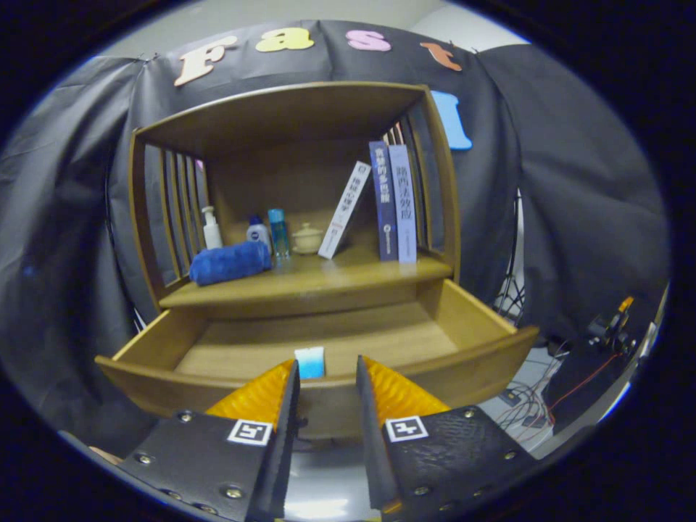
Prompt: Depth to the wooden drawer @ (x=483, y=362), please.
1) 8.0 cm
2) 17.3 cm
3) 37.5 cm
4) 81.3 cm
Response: 2)

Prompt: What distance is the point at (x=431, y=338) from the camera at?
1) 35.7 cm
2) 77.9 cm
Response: 1)

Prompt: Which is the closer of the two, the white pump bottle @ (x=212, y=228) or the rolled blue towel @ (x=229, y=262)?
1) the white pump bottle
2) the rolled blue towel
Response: 2)

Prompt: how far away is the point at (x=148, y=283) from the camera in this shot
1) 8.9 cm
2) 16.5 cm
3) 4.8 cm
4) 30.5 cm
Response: 4)

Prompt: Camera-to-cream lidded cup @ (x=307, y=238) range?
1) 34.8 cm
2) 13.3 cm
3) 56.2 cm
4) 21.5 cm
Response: 3)

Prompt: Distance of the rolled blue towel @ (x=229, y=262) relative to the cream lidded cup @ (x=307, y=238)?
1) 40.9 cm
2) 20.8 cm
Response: 2)

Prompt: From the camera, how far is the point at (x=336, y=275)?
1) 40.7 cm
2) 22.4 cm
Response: 1)

